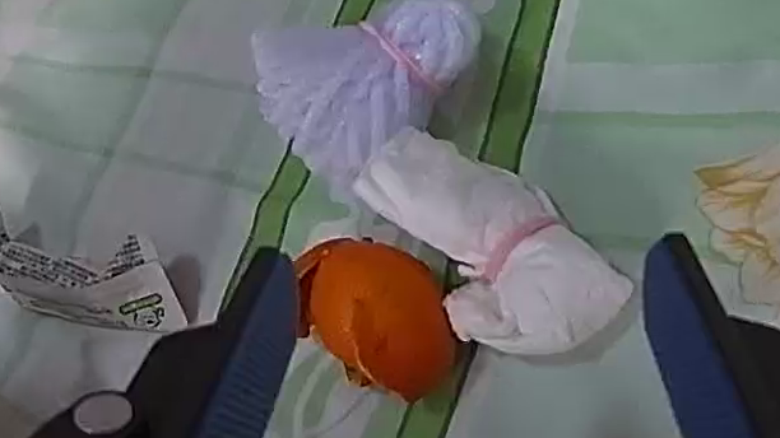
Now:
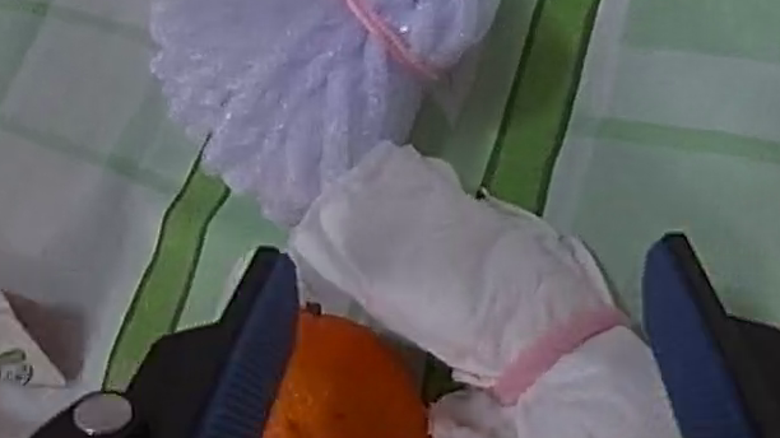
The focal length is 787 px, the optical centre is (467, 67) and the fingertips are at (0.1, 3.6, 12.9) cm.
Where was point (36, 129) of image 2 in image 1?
[151, 158]
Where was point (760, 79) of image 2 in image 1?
[657, 76]
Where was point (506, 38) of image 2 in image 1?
[490, 65]
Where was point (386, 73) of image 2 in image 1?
[408, 86]
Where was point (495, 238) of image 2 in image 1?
[478, 180]
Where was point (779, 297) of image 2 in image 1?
[671, 212]
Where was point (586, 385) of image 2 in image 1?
[536, 254]
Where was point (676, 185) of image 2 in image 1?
[601, 148]
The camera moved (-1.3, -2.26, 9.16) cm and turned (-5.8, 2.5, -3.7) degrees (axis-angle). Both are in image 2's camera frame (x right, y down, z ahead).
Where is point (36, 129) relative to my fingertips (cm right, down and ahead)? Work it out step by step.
In image 1: (151, 158)
Lens distortion: too large to triangulate
Depth ≈ 22.9 cm
Right of the camera ≈ -14.1 cm
Down from the camera ≈ 2.0 cm
Offset = (right, down, depth) - fingertips = (-14.1, 2.0, 22.9) - (0.1, 3.6, 12.9) = (-14.2, -1.6, 10.0) cm
Is that point where the fingertips would close? no
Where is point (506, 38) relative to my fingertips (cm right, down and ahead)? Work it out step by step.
In image 1: (490, 65)
Lens distortion: small
Without the rotation = (490, 65) rotated by (5.8, -2.5, 3.7) degrees = (458, -15)
Shift in y = -15 - 38 = -53 px
Pixels from centre = -15 - 67 = -82 px
Depth = (focal length × move down - pixels from centre × move ahead) / shift = (787 × (-2.26) - (-82) × 9.16) / (-53) = (-1778.62 - (-751.12)) / (-53) = -1027.5 / (-53) = 19.4 cm
Right of the camera = (x - centre x) × depth / focal length = (506 - 467) × 19.4 / 787 = 1.0 cm
Down from the camera = (y - centre y) × depth / focal length = (38 - 67) × 19.4 / 787 = -0.7 cm
Offset = (right, down, depth) - fingertips = (1.0, -0.7, 19.4) - (0.1, 3.6, 12.9) = (0.9, -4.3, 6.5) cm
Is that point where the fingertips would close? no
